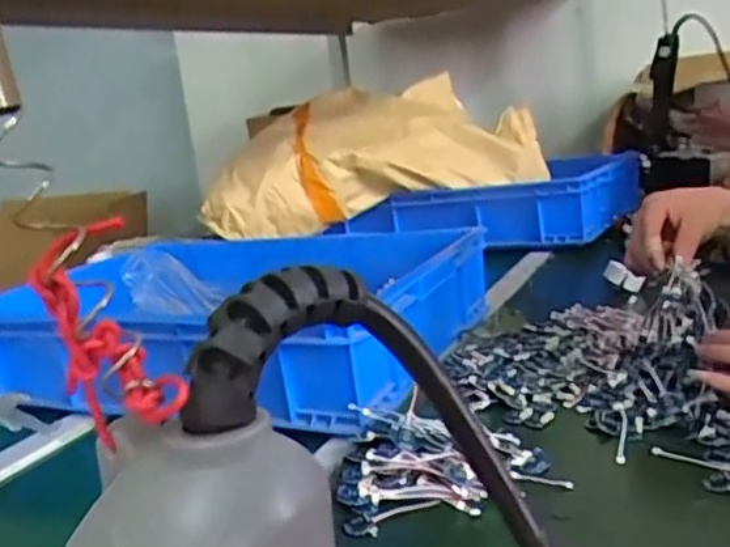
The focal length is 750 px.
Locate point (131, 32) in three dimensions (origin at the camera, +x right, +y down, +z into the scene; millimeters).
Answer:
(-822, -849, 2648)

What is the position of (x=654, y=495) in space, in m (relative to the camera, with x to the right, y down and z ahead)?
(0.224, 0.172, 0.582)

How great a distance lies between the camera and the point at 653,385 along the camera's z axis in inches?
27.94

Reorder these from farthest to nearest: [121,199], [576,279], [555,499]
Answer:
[121,199], [576,279], [555,499]

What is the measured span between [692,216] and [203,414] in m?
0.81

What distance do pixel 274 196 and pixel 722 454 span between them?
956 mm

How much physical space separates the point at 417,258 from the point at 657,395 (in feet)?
1.60

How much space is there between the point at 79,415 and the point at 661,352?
0.61 m

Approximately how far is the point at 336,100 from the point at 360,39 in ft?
2.24

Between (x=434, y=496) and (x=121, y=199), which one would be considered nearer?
(x=434, y=496)

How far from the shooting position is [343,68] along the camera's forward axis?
2.17 meters

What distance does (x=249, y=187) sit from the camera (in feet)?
4.47

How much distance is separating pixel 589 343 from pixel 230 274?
58.0 centimetres

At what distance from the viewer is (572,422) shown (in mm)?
713

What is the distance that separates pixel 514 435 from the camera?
67.9 centimetres

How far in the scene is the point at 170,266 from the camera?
1.02 meters

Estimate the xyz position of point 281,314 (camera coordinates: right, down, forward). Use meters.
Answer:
(-0.012, 0.006, 0.106)

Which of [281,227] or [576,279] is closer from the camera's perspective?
[576,279]

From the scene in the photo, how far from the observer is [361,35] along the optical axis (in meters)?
2.11

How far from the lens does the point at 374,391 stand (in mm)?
733

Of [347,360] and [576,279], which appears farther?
[576,279]

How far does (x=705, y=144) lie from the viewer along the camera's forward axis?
1.49 m

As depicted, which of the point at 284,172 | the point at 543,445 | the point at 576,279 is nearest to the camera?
the point at 543,445
